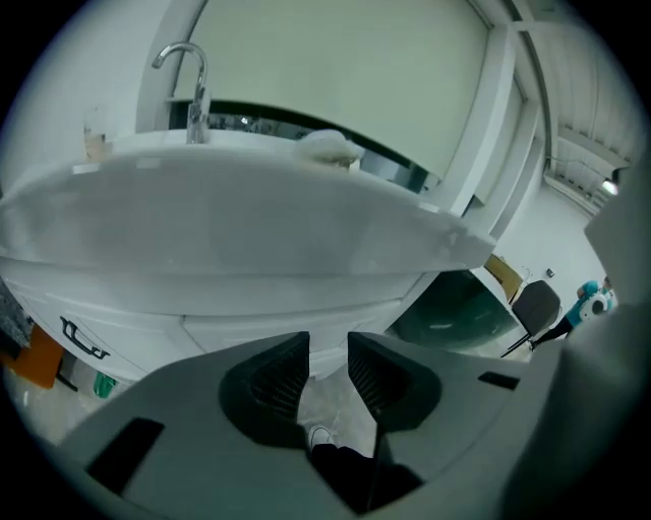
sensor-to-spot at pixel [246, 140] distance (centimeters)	34.5
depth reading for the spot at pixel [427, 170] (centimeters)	80.4
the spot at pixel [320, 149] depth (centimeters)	32.8
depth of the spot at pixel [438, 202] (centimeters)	93.6
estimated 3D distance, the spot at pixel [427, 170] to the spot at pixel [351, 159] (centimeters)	79.8
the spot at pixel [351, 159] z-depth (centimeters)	36.0
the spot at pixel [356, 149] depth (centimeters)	35.2
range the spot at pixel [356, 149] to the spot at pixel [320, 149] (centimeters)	9.8
